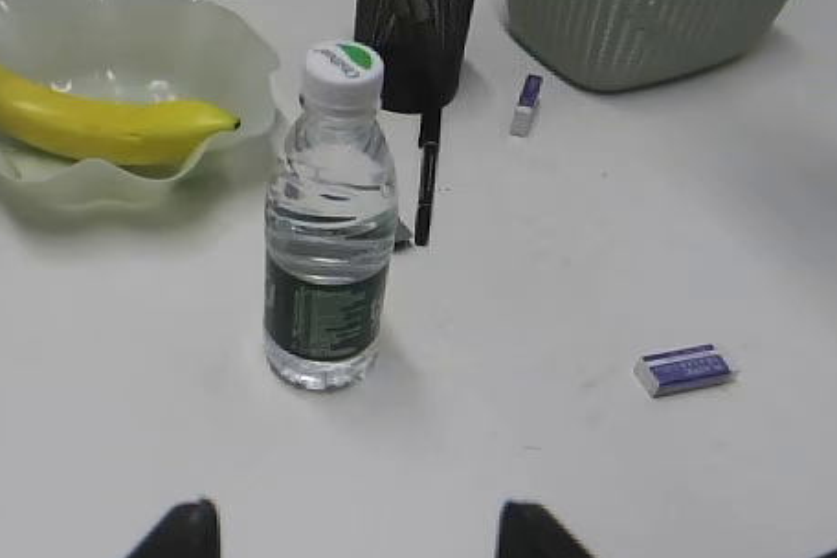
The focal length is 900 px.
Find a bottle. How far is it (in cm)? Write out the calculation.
Location: (327, 221)
Opposite edges: (265, 215), (397, 215)
Apparent size = 397 - 265 = 132 px
Physical size ≈ 5.7 cm
Distance = focal length × physical size / apparent size = 900 × 5.7 / 132 = 38.9 cm
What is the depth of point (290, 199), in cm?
37.4
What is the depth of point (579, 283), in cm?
52.0
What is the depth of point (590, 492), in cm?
42.4
